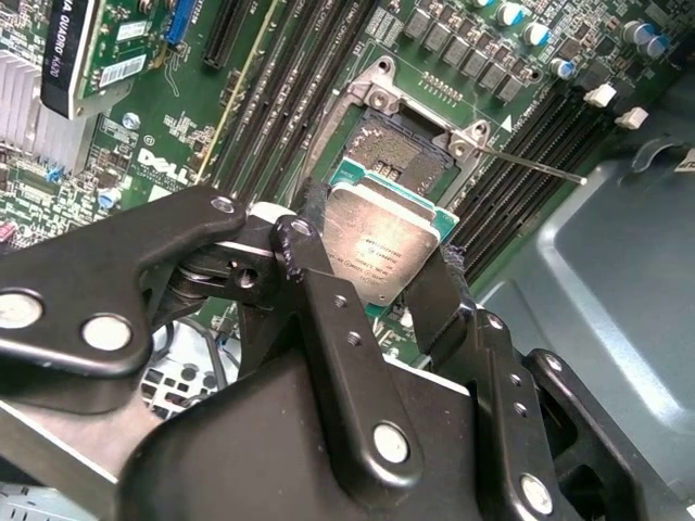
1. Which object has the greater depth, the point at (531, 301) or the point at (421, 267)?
The point at (531, 301).
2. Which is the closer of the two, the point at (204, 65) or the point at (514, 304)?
The point at (204, 65).
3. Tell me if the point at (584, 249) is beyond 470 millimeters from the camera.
No.
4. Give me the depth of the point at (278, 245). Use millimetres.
~107 millimeters.
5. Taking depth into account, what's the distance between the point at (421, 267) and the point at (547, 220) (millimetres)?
~118 millimeters.
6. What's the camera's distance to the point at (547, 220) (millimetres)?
~235 millimeters.
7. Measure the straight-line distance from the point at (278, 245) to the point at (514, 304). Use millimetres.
~168 millimeters.
